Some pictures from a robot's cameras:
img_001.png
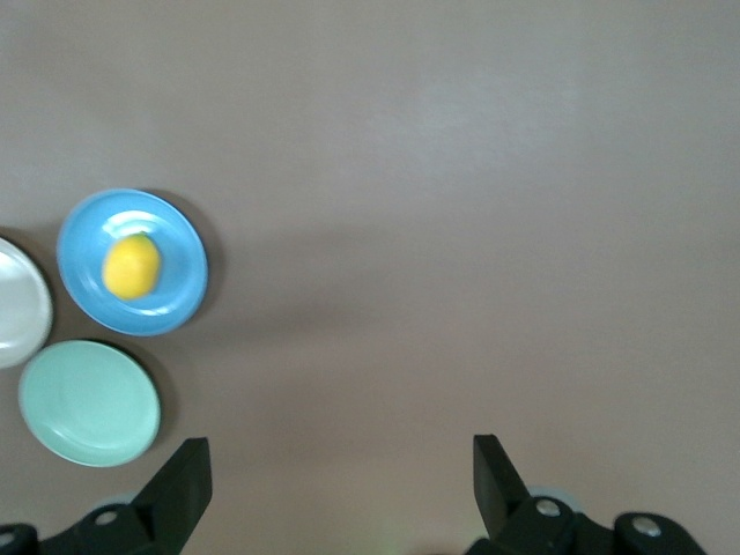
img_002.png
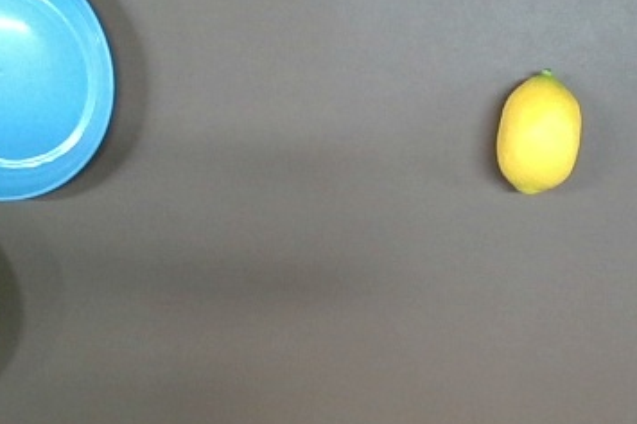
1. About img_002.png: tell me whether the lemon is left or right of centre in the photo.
right
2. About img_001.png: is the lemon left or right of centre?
left
